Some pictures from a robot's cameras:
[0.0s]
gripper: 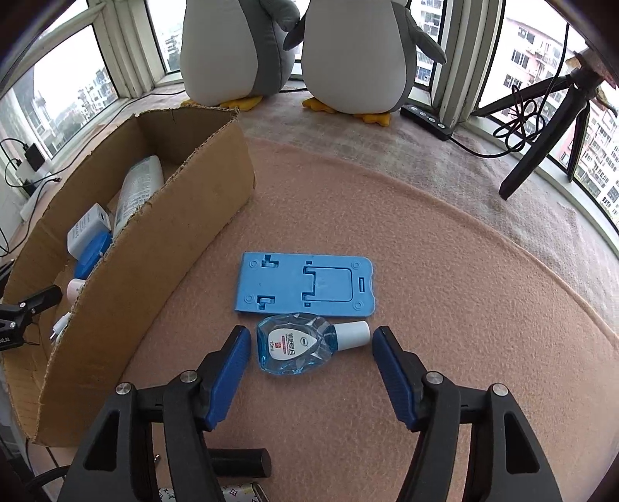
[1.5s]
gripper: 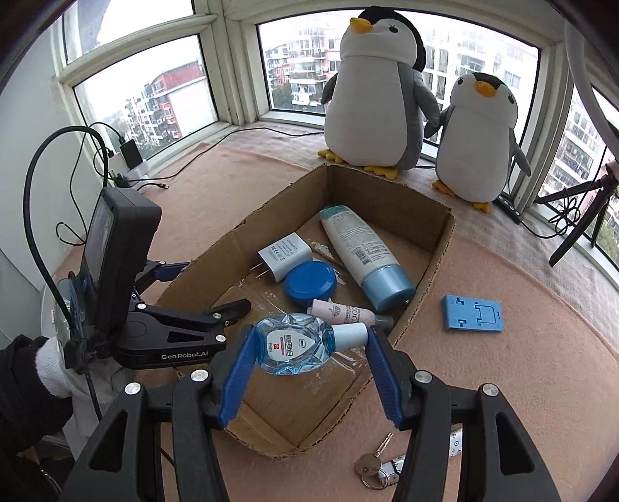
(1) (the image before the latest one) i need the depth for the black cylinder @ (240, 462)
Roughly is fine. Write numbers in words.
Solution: eight centimetres
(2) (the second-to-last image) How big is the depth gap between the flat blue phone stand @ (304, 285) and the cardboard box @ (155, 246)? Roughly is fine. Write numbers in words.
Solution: three centimetres
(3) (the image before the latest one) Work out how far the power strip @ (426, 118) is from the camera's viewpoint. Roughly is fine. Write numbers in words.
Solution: twenty-one centimetres
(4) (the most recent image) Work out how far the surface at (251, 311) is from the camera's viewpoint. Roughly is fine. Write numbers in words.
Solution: twenty-two centimetres
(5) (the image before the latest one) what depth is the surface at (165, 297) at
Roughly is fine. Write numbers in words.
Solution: thirteen centimetres
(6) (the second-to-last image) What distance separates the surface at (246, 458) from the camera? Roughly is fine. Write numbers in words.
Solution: eight centimetres
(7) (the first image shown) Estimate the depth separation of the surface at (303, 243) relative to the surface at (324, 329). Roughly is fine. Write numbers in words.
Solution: four centimetres
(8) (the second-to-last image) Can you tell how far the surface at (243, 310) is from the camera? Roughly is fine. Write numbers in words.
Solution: twelve centimetres
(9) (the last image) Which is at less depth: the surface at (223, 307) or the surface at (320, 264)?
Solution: the surface at (223, 307)
